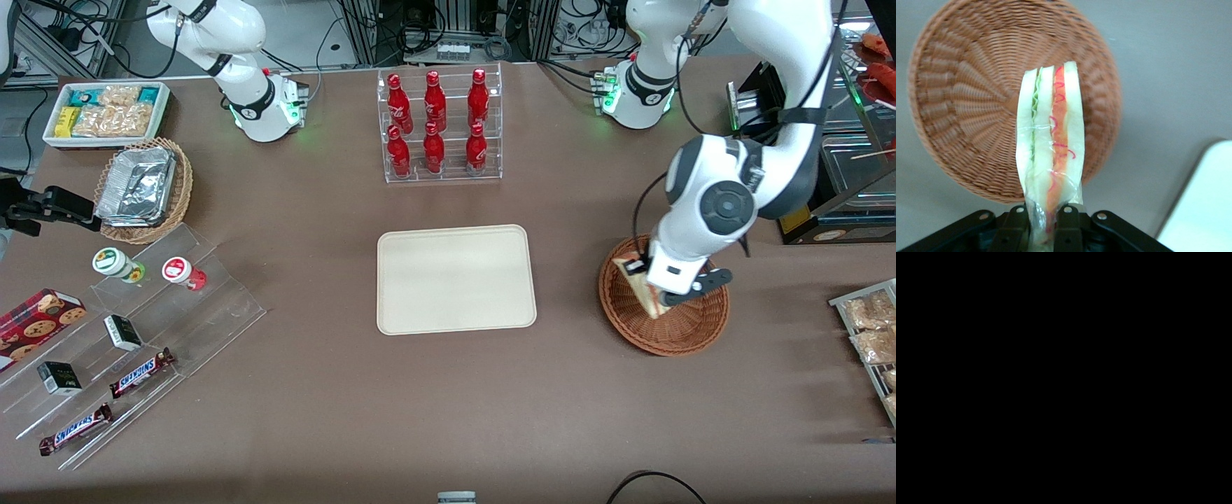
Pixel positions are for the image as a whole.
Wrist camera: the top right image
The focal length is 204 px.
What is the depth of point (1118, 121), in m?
0.254
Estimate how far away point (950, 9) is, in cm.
24.5
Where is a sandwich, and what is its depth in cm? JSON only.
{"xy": [1050, 158], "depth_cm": 14.0}
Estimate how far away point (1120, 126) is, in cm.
31.4
